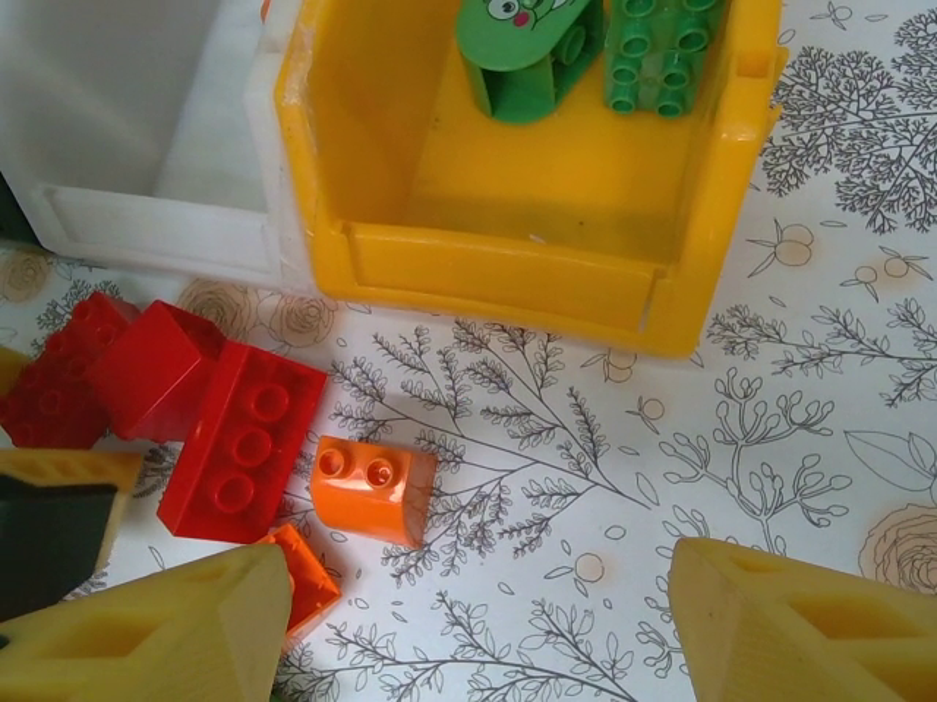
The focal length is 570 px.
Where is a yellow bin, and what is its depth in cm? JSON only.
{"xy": [499, 271], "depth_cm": 16.6}
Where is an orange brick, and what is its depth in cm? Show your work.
Position in the image: (372, 490)
Endpoints: (312, 480), (430, 502)
Size in the image = √((430 − 312)² + (502 − 480)²) = 120 px
Real size ≈ 3.9 cm
Depth = focal length × real size / size in the image = 570 × 3.9 / 120 = 18.5 cm
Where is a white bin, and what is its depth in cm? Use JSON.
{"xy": [131, 146], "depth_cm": 23.6}
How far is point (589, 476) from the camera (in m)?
0.187
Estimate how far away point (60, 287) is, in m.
0.254
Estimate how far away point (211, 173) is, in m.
0.246
